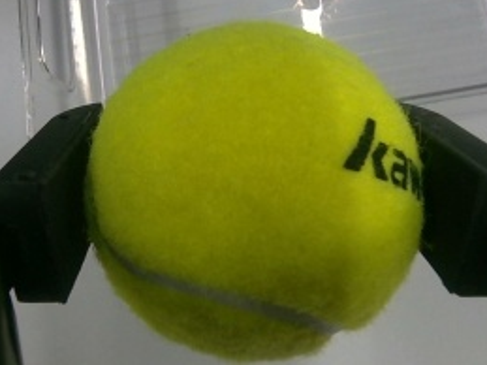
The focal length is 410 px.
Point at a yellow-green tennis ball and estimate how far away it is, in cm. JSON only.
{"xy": [254, 190], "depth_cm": 6.5}
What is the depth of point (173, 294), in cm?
6.6
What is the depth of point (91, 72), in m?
0.226
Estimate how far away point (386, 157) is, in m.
0.070
